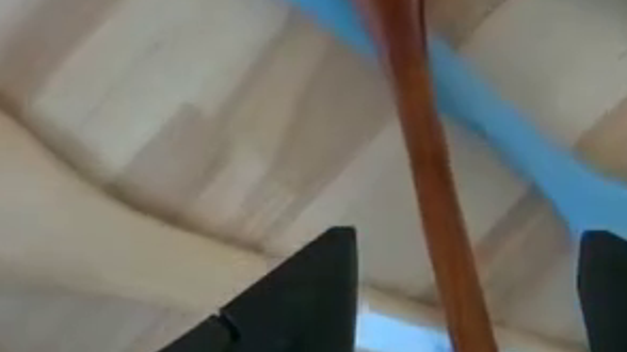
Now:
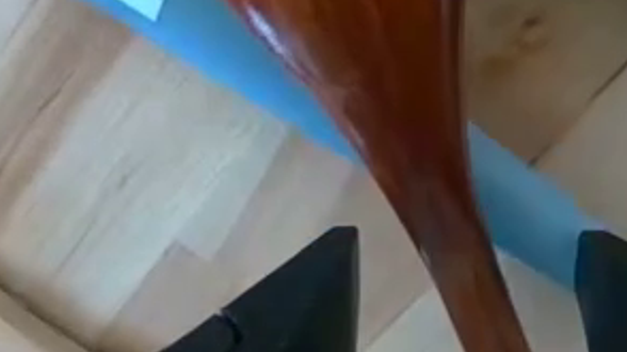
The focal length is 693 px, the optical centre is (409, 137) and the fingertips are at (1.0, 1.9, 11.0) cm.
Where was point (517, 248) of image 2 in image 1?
[450, 109]
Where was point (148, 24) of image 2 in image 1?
out of view
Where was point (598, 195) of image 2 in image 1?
[496, 71]
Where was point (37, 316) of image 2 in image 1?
[65, 162]
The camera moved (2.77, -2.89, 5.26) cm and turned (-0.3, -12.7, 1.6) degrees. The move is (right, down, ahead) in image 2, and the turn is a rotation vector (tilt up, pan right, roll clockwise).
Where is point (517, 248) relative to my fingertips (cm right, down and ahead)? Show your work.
Match in image 1: (450, 109)
Lens distortion: small
Corrected for the turn = (450, 109) rotated by (0.3, 12.7, -1.6) degrees = (608, 101)
Shift in y = 101 - 248 = -147 px
Pixels from centre = 101 - 137 = -36 px
Depth = (focal length * move down - pixels from centre * move ahead) / shift = (693 * (-2.89) - (-36) * 5.26) / (-147) = (-2002.77 - (-189.36)) / (-147) = -1813.41 / (-147) = 12.3 cm
Right of the camera = (x - centre x) * depth / focal length = (517 - 409) * 12.3 / 693 = 1.9 cm
Down from the camera = (y - centre y) * depth / focal length = (248 - 137) * 12.3 / 693 = 2.0 cm
From the fingertips = (right, down, depth) - fingertips = (1.9, 2.0, 12.3) - (1.0, 1.9, 11.0) = (0.9, 0.1, 1.3) cm
Is that point where the fingertips would close? maybe
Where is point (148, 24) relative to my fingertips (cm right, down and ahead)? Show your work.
Match in image 1: out of view, so can't triangulate
Depth: about 10.1 cm
Right of the camera = (x - centre x) * depth / focal length = (148 - 409) * 10.1 / 693 = -3.8 cm
Down from the camera = (y - centre y) * depth / focal length = (24 - 137) * 10.1 / 693 = -1.6 cm
From the fingertips = (right, down, depth) - fingertips = (-3.8, -1.6, 10.1) - (1.0, 1.9, 11.0) = (-4.8, -3.5, -0.9) cm
Is that point where the fingertips would close? no
